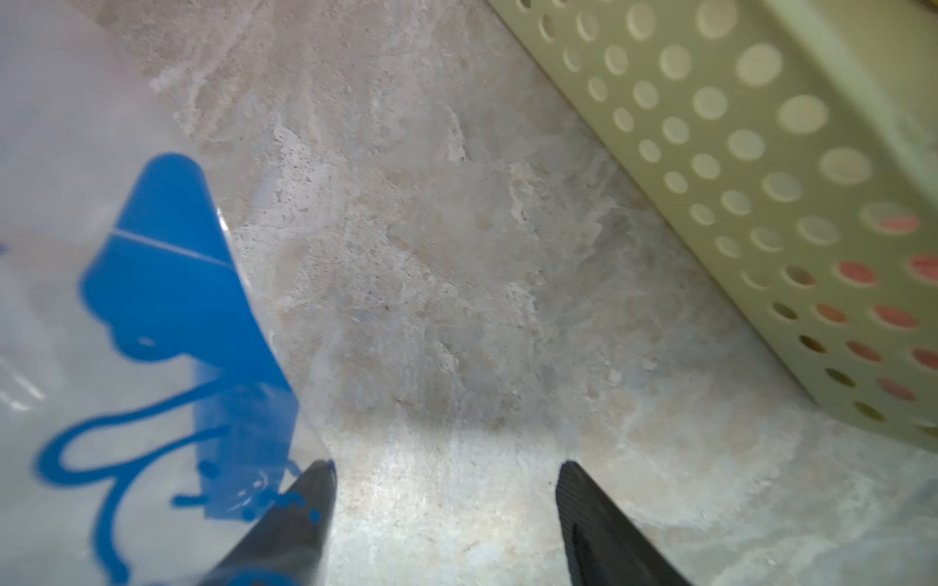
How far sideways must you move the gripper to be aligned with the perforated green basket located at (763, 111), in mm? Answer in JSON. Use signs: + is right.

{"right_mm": 80}

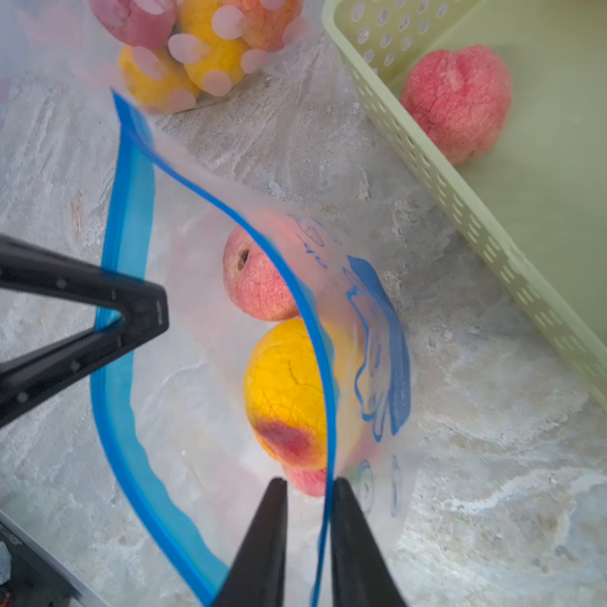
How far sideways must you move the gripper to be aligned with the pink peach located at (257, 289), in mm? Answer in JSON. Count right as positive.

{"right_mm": -31}

